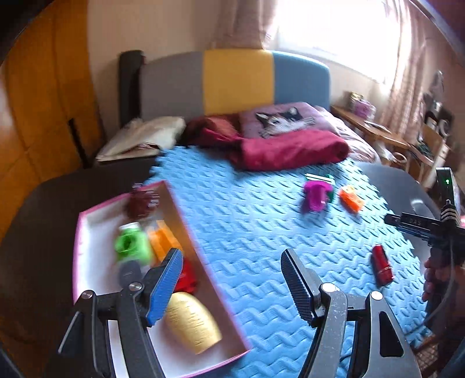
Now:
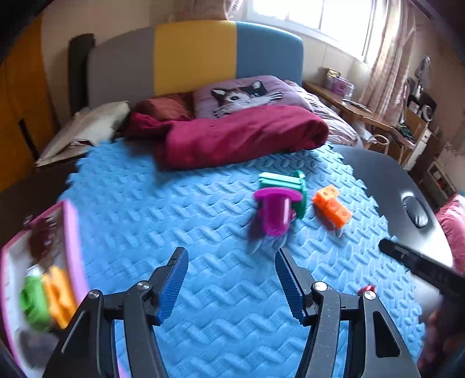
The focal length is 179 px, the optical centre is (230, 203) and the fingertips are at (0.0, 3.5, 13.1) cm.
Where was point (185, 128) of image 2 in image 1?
[252, 143]
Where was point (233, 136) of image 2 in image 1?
[285, 151]
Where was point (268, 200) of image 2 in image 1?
[312, 188]
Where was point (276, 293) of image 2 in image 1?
[320, 242]
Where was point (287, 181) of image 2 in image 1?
[323, 179]
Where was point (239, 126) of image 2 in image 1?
[289, 144]
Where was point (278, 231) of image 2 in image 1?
[319, 206]
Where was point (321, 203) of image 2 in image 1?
[344, 196]
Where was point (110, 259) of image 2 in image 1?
[207, 221]
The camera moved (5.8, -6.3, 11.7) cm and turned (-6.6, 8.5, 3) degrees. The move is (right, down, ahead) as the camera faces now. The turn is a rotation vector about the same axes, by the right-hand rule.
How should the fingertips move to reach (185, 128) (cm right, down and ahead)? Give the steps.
Match in image 1: (252, 143)
Lens distortion: too large to triangulate
Estimated depth ≈ 26.7 cm
Right of the camera ≈ -7.4 cm
Down from the camera ≈ -12.1 cm
From the fingertips = (right, down, depth) − fingertips = (-7.4, -12.1, 26.7) − (0.0, 3.5, 13.1) = (-7.4, -15.6, 13.6) cm
Between the fingers? no
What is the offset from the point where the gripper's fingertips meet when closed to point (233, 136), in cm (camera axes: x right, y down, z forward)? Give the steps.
Match in image 1: (285, 151)
Lens distortion: too large to triangulate
Estimated depth ≈ 26.9 cm
Right of the camera ≈ 0.4 cm
Down from the camera ≈ -10.5 cm
From the fingertips = (right, down, depth) − fingertips = (0.4, -10.5, 26.9) − (0.0, 3.5, 13.1) = (0.4, -14.0, 13.8) cm
Between the fingers? no
